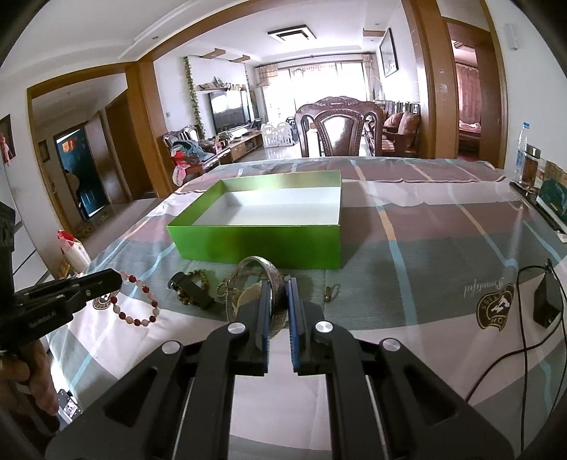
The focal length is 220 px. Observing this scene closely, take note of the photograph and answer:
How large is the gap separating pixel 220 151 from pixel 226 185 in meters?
3.365

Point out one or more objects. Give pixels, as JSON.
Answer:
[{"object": "silver bangle", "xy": [262, 272]}, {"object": "small ring", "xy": [328, 292]}]

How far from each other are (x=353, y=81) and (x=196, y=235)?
6105mm

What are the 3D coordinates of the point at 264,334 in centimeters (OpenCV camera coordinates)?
(-0.6, 3.8, 7.3)

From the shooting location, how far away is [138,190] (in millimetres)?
3478

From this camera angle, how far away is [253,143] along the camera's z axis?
4.740 meters

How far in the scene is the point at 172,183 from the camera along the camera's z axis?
3142mm

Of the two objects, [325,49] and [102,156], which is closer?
[102,156]

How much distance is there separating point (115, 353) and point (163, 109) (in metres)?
3.760

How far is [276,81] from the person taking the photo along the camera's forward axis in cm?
502.3

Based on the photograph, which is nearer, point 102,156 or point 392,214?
point 392,214

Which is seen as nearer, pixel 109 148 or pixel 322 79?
pixel 109 148

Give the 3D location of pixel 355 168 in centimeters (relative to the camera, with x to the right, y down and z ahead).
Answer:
(23.0, -19.0, 62.4)

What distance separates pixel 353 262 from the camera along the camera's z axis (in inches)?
11.76

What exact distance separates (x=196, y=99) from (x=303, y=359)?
174.79 inches

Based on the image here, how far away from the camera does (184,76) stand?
3.005m

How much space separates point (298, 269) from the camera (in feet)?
1.009

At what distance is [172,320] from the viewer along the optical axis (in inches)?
10.02
